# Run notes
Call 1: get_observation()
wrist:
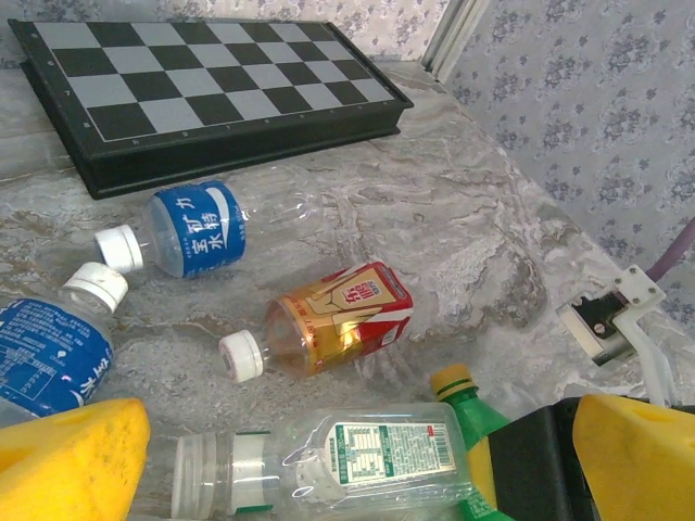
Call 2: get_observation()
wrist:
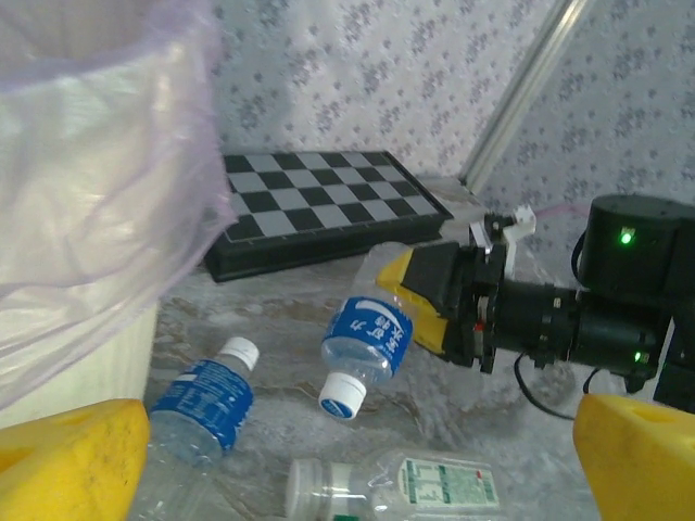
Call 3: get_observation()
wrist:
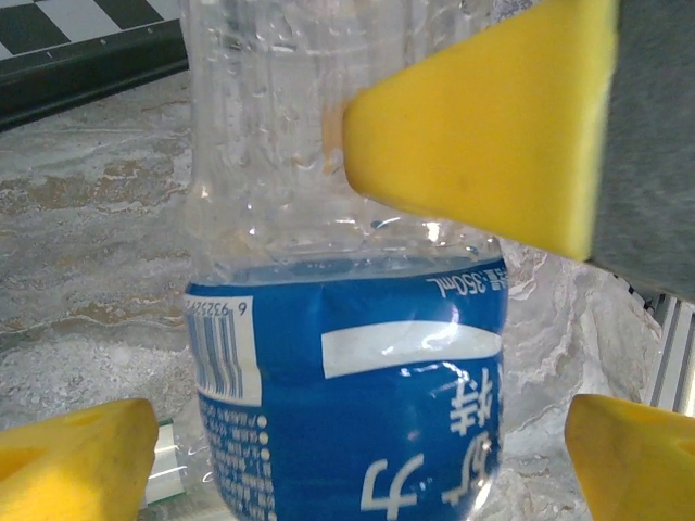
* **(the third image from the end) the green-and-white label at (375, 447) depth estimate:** 23.0 cm
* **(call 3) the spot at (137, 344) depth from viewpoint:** 27.4 cm
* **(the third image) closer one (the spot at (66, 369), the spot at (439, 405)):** The spot at (439, 405)
